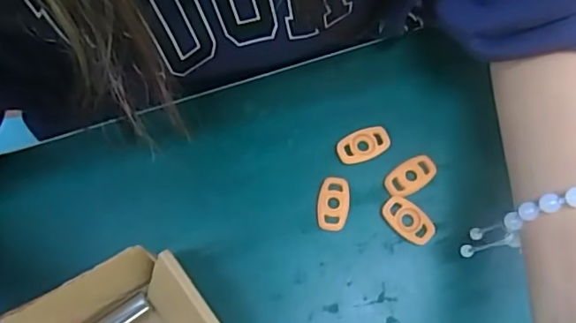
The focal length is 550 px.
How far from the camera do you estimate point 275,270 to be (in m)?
0.330

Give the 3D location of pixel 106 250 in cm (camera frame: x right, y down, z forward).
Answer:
(-10.8, 5.3, 32.9)

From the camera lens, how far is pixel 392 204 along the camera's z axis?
331 millimetres

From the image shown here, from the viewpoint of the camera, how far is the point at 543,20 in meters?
0.265

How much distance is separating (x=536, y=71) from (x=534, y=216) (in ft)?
0.297

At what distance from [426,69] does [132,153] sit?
0.194m

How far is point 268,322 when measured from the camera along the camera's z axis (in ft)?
1.056

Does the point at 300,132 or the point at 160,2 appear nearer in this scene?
the point at 160,2

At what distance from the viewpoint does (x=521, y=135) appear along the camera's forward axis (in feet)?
0.931

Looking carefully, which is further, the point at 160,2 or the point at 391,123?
the point at 391,123

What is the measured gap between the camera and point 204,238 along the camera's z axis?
1.094ft

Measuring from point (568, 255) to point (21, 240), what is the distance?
28.7 cm

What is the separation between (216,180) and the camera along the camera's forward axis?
34.1cm

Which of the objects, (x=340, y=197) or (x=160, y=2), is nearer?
(x=160, y=2)

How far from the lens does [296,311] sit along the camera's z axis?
1.058 ft

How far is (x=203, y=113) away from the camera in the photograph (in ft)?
1.138

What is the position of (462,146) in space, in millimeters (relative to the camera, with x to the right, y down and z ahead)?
(107, -9, 339)

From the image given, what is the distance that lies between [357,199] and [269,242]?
5.9 cm

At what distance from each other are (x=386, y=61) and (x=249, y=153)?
0.348 ft

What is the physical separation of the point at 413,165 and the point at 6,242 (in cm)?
24.4

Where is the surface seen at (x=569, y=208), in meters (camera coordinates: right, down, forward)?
(0.115, 0.019, 0.226)
